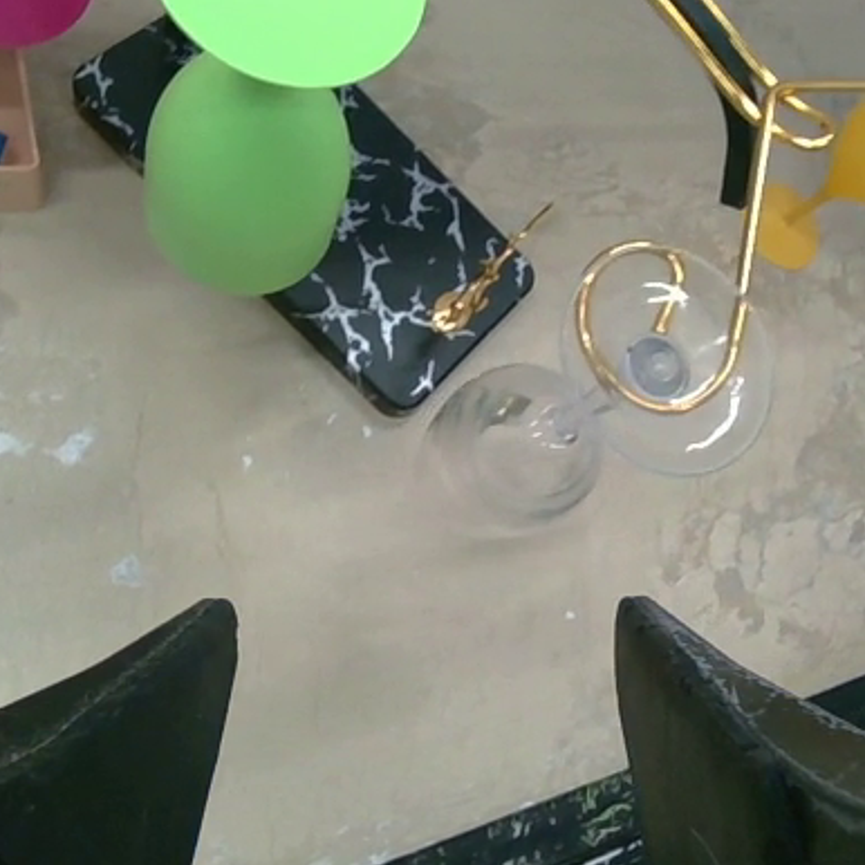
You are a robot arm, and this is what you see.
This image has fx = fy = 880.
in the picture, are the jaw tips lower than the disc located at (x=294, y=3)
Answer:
yes
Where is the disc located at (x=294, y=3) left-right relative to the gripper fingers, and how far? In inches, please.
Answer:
left by 1.5
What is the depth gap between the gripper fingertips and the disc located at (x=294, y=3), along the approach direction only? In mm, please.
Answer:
165
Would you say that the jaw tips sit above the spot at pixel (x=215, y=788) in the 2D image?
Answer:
yes
